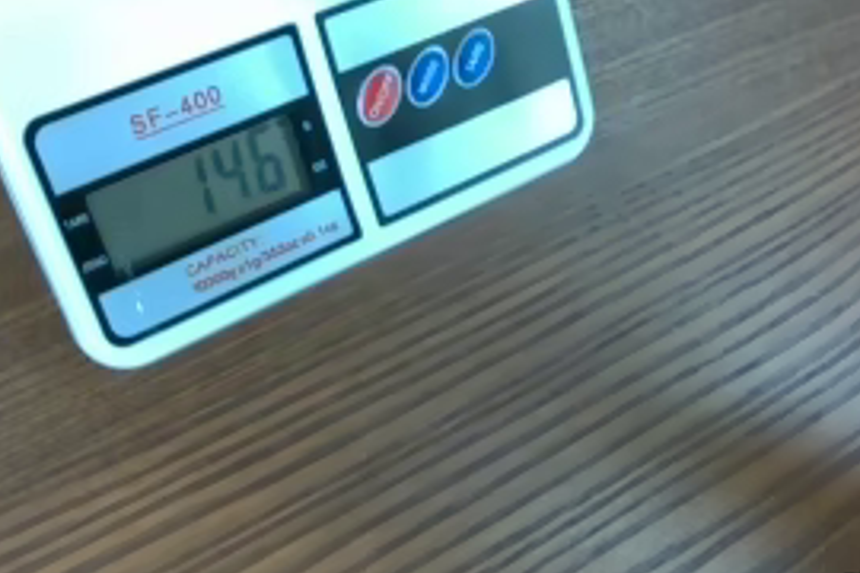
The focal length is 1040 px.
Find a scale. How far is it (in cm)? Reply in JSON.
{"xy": [256, 113], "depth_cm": 24.3}
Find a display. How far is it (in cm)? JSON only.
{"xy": [179, 205], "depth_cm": 23.9}
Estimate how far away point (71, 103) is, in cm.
22.4
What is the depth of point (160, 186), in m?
0.24
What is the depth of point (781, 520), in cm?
34.8
